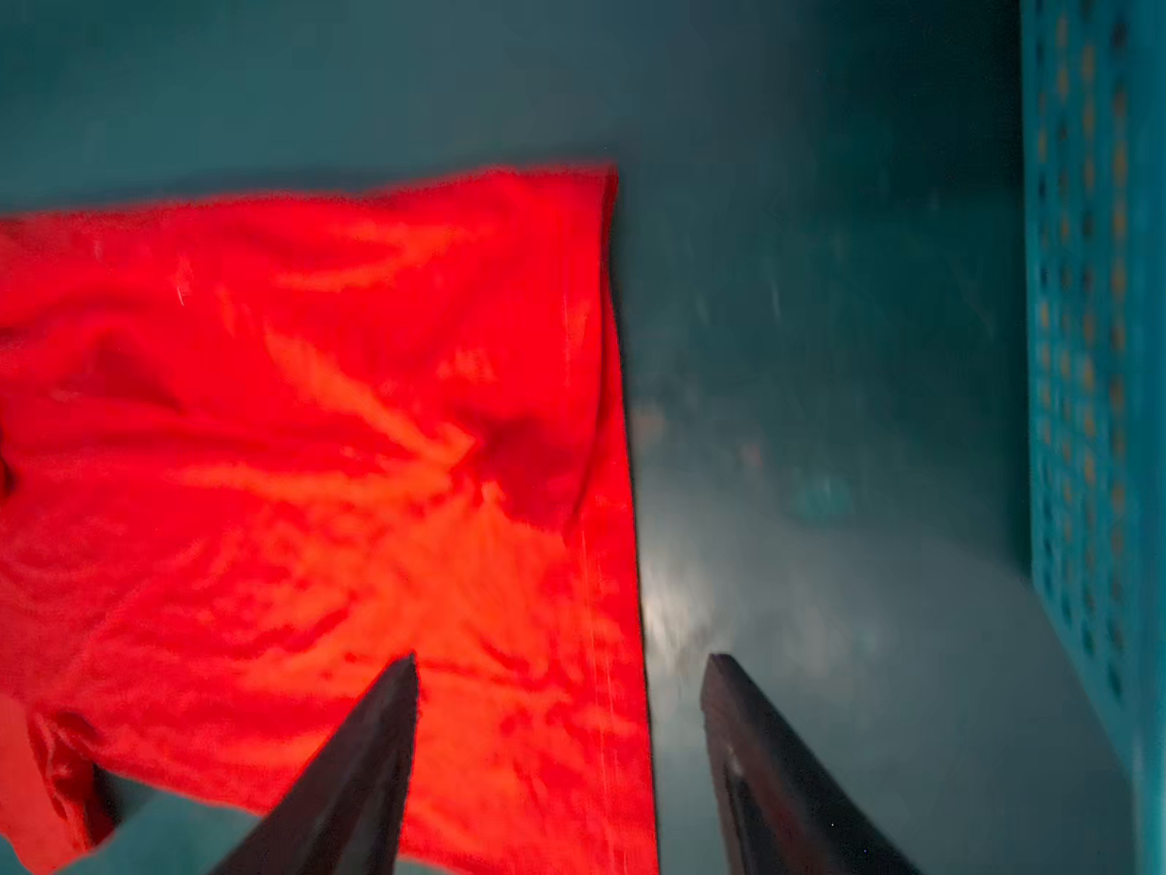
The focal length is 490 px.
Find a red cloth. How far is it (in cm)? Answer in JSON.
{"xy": [294, 402], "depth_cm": 23.2}
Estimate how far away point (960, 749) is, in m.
0.181
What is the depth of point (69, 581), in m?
0.313
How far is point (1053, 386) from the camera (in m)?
0.133
